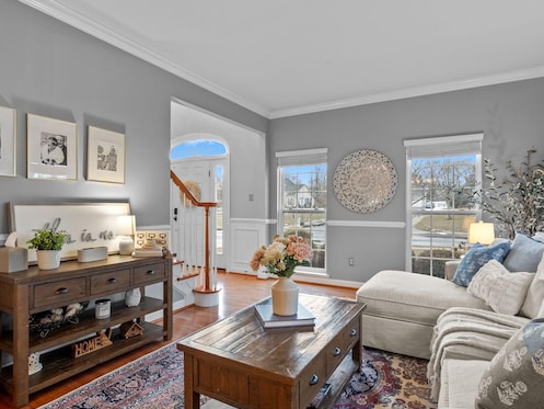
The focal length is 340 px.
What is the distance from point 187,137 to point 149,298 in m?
3.90

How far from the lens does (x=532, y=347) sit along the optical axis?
1.16 metres

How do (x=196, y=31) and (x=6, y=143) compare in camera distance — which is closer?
(x=6, y=143)

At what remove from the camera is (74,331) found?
2.31 m

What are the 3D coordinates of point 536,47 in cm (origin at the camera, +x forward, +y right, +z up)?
(352, 261, 155)

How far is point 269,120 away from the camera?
5.67 metres

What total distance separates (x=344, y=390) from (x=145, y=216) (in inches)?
92.3

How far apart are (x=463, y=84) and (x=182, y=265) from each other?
4.12m

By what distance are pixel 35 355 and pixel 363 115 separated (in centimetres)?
462

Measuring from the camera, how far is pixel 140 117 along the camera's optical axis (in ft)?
10.9

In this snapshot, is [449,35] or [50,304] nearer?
[50,304]

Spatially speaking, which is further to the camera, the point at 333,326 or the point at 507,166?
the point at 507,166

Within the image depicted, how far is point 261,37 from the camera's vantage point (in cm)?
316

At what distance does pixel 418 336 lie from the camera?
2.71m

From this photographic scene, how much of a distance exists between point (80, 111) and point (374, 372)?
3.10 meters

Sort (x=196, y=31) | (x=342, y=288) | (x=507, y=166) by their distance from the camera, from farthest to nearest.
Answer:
(x=342, y=288)
(x=507, y=166)
(x=196, y=31)

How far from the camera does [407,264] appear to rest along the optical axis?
4722 millimetres

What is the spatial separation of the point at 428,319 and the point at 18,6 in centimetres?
384

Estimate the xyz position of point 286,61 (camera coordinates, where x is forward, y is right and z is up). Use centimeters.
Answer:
(370, 15, 154)

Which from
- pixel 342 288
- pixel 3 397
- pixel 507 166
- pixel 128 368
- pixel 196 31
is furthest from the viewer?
pixel 342 288

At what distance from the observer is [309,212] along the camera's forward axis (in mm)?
5450

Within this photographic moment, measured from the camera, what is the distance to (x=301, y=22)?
2.91 meters

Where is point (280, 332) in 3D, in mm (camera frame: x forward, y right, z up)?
(1934, 46, -727)
